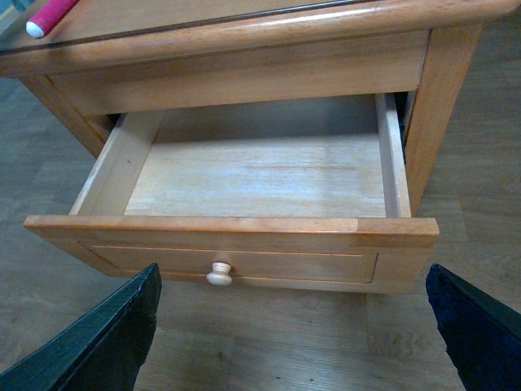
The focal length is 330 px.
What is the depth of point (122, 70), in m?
0.325
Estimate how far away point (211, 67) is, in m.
0.308
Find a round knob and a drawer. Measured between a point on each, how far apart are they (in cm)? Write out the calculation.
Round knob: at (218, 274), depth ≈ 31.2 cm
Drawer: at (286, 265), depth ≈ 30.3 cm
Gap in the image plane ≈ 6.5 cm
Depth gap = 31.2 − 30.3 = 0.9 cm
Distance = √(gap in the image plane² + depth gap²) = √(6.5² + 0.9²) = 6.6 cm
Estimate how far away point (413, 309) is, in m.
0.571
